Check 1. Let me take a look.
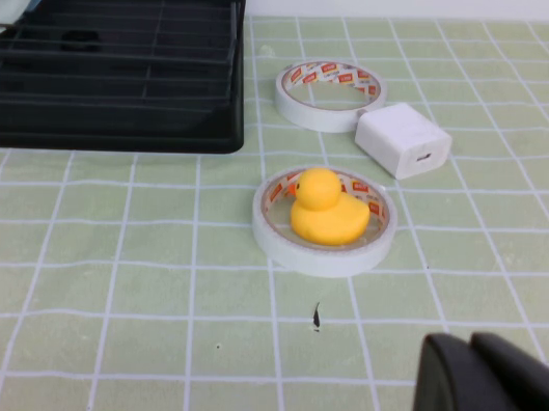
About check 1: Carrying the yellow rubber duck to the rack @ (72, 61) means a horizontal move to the left in the frame.
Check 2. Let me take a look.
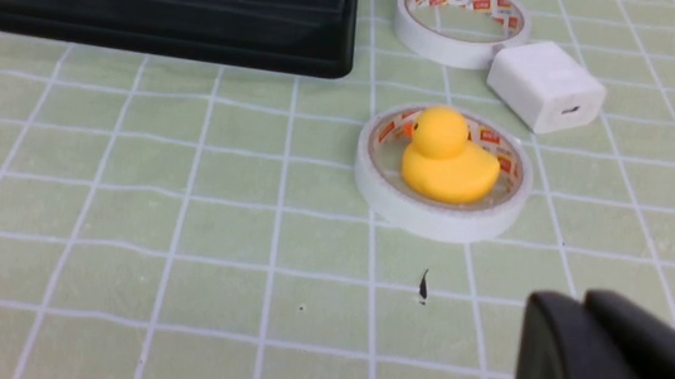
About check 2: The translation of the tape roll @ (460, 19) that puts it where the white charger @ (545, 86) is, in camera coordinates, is 25 mm right, 57 mm down and 107 mm back.
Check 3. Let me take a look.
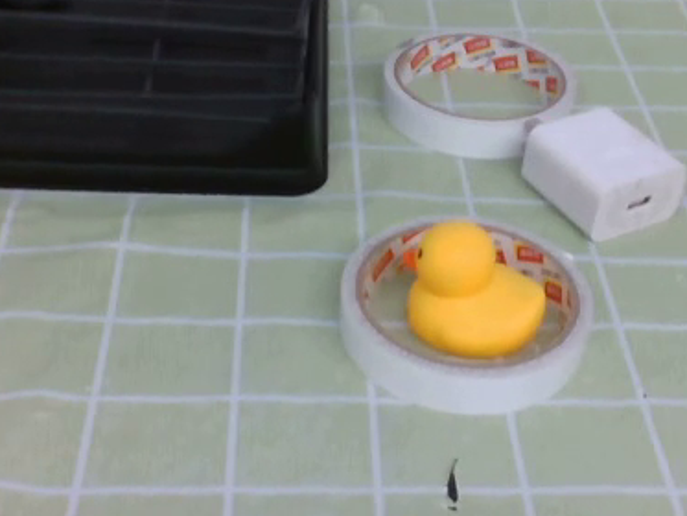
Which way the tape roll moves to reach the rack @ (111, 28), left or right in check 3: left.
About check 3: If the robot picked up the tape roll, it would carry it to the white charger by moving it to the right in the frame.
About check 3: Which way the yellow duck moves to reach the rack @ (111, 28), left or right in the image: left.
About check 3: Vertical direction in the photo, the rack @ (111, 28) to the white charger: down.
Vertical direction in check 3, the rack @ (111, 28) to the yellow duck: down.
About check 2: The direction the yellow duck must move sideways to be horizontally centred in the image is left.
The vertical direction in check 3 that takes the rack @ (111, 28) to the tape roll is down.
